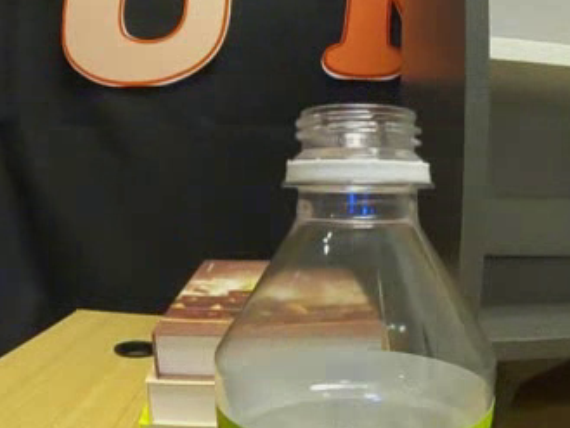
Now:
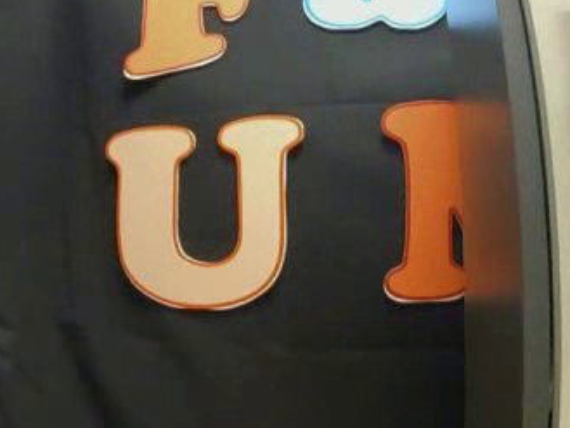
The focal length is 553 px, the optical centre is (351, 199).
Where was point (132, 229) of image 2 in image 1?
[78, 14]
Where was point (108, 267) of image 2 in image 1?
[49, 54]
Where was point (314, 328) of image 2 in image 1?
[247, 103]
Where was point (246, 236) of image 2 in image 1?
[191, 15]
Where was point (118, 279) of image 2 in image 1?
[58, 64]
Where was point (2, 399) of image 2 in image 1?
out of view
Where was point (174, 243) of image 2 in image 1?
[118, 24]
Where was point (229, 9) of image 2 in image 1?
out of view
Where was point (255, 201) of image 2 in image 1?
out of view
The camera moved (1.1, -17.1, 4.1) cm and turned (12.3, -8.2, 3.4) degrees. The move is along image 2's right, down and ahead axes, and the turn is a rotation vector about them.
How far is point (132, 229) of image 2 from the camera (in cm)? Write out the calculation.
In image 1: (78, 14)
Lens distortion: too large to triangulate
Depth by eye: about 78.0 cm
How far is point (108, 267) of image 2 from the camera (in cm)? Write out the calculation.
In image 1: (49, 54)
Lens distortion: too large to triangulate
Depth by eye: about 78.9 cm
